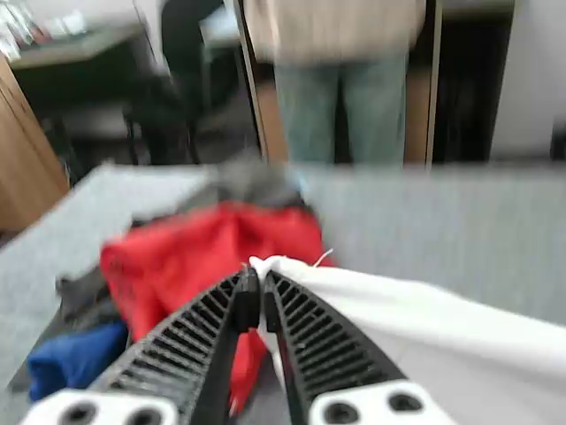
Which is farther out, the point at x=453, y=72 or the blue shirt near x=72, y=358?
The point at x=453, y=72 lies farther out.
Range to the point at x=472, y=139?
Close to 160.2 centimeters.
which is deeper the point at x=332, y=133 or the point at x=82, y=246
The point at x=332, y=133 is farther.
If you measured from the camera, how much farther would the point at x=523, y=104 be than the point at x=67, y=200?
The gap is 86.7 centimeters.
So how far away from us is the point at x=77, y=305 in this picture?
Looks like 37.8 centimeters.
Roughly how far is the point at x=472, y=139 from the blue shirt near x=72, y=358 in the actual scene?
Around 165.0 centimeters.
